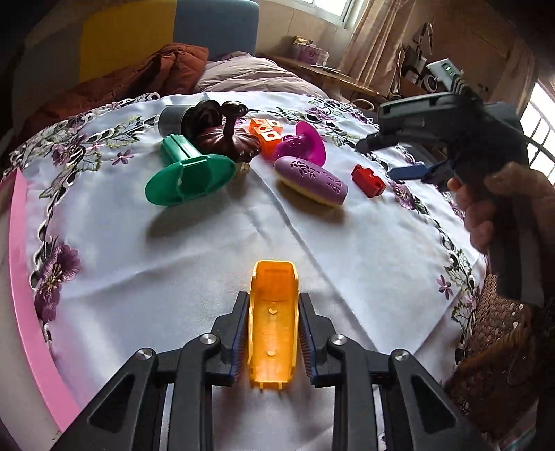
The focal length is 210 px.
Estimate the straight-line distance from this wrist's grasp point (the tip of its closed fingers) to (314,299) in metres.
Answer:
0.027

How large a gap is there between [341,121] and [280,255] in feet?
1.145

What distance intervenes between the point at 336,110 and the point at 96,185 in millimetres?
475

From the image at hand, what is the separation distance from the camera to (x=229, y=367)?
0.064 metres

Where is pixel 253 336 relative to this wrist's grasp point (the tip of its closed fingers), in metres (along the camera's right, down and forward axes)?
(-0.009, 0.012, -0.032)

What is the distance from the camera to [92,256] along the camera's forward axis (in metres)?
0.106

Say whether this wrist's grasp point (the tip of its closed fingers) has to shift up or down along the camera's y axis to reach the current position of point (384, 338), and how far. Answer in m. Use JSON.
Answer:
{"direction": "down", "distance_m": 0.032}

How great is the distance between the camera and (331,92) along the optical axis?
32.62 inches

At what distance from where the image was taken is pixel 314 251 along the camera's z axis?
0.155 metres

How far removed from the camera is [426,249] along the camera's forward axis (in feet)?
0.631

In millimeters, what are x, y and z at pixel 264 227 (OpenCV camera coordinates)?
(-6, -11, 157)

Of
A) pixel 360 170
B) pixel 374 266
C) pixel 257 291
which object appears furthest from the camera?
pixel 360 170

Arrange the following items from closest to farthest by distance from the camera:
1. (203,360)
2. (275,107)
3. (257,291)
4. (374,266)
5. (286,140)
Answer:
1. (203,360)
2. (257,291)
3. (374,266)
4. (286,140)
5. (275,107)

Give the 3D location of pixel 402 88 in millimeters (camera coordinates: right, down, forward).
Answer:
(1174, -1387, 1280)

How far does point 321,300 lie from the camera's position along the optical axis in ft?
0.432

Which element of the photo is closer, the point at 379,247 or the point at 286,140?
the point at 379,247

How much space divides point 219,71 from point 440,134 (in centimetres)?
58.1

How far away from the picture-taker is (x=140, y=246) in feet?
0.399

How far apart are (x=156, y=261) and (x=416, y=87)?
227.5 centimetres

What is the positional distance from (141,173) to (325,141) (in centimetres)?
24.6

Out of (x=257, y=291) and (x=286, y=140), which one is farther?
(x=286, y=140)

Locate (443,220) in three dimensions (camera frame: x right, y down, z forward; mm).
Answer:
(259, -33, 246)

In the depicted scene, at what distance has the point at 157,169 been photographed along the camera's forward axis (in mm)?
167

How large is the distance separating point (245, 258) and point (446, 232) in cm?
28.0

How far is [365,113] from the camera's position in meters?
0.482

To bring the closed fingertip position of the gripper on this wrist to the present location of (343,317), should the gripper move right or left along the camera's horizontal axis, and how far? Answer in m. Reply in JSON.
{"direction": "right", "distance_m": 0.046}

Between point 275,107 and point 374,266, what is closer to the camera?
point 374,266
